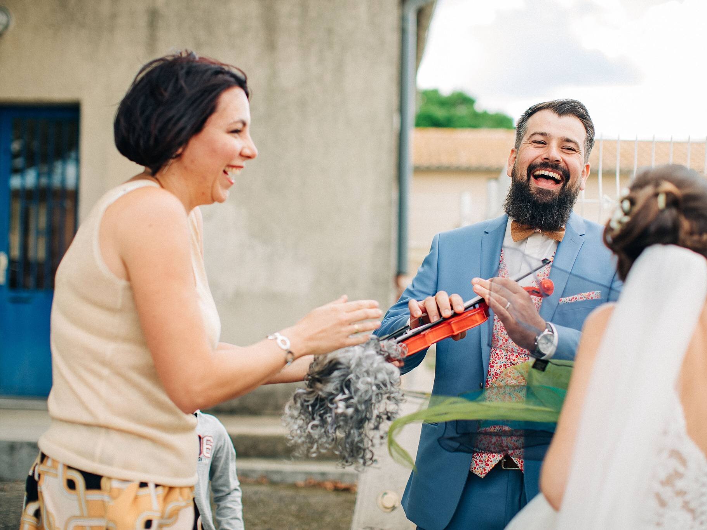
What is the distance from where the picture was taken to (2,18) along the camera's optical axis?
5.63 meters

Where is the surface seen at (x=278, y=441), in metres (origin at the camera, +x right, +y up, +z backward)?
(-0.64, -1.52, -5.43)

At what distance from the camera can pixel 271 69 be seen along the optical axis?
5.77 m

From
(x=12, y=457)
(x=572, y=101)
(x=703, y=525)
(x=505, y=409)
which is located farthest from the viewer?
(x=12, y=457)

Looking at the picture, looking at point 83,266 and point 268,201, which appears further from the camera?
point 268,201

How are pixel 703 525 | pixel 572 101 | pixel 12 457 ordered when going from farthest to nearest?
pixel 12 457 → pixel 572 101 → pixel 703 525

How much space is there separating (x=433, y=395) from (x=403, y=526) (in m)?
2.47

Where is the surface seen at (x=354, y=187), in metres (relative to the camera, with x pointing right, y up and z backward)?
(0.01, 0.71, -5.78)

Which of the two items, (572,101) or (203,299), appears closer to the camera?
(203,299)

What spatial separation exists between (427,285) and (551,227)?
0.54 metres

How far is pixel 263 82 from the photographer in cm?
577

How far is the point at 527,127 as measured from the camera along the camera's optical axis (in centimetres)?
259

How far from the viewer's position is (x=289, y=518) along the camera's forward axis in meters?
4.62

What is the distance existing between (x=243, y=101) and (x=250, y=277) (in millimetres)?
4076

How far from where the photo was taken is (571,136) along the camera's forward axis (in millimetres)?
2473

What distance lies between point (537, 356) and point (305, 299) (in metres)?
3.98

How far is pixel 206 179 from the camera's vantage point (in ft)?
5.93

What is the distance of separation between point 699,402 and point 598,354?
9.8 inches

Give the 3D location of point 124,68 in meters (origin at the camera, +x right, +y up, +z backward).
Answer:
(-2.06, 1.77, -5.71)

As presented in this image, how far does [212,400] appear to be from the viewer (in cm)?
159

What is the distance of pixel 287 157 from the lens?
5775mm

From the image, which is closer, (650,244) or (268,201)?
(650,244)

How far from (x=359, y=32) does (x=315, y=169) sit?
52.1 inches
